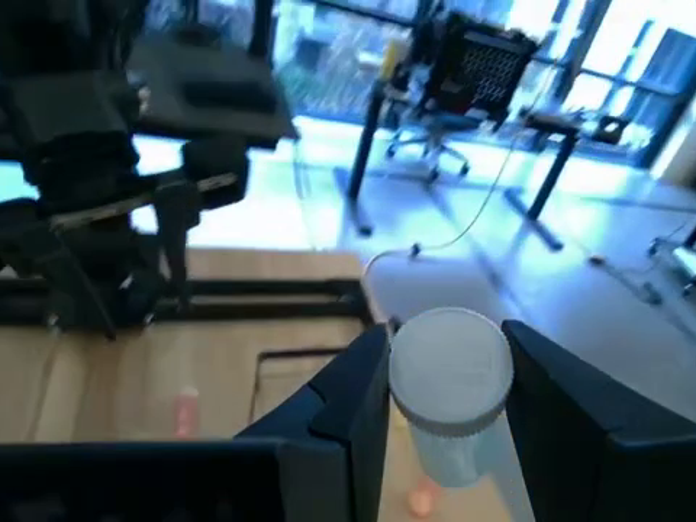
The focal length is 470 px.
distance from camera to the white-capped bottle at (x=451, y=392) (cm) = 9
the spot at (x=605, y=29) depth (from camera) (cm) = 403
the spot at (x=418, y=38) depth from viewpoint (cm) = 225
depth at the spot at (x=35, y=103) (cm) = 29
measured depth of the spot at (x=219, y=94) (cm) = 102
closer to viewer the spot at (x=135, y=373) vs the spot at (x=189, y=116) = spot at (x=135, y=373)
